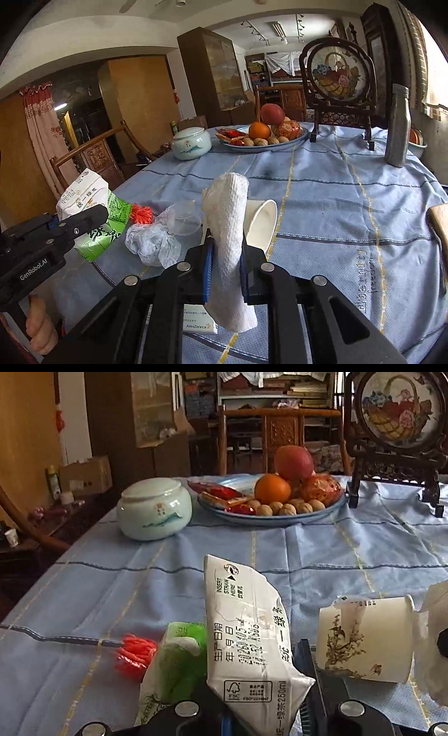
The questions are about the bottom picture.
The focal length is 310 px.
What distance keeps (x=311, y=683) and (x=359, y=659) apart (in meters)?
0.170

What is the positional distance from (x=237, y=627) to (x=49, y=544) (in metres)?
0.889

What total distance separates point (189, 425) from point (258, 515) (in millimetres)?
3809

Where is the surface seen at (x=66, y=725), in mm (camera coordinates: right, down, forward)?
(-148, 147, 217)

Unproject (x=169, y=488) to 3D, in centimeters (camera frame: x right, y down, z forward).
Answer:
(-9.6, -11.4, 51.7)

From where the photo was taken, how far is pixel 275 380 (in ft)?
14.614

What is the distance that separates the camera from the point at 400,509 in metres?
0.592

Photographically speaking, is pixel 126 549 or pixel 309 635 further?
pixel 126 549

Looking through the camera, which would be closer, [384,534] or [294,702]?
[294,702]

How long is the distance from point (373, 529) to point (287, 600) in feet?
0.895

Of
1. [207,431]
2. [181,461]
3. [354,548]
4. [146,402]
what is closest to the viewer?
[354,548]

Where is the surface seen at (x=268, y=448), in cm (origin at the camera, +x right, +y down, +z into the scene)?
(18.8, -46.6, 129.1)

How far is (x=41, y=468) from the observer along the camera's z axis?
6.671ft

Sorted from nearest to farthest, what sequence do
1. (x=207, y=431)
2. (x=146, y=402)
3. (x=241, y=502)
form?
(x=241, y=502) → (x=146, y=402) → (x=207, y=431)

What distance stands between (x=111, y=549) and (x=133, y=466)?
2.029 meters

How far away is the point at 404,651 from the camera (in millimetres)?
204

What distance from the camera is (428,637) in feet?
0.507

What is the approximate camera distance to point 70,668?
0.911 feet

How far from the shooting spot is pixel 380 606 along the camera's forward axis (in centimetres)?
23.7

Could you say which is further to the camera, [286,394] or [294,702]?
[286,394]

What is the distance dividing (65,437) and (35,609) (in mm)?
2436

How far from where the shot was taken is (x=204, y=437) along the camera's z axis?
3863 millimetres

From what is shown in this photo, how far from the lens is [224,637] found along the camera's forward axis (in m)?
0.089
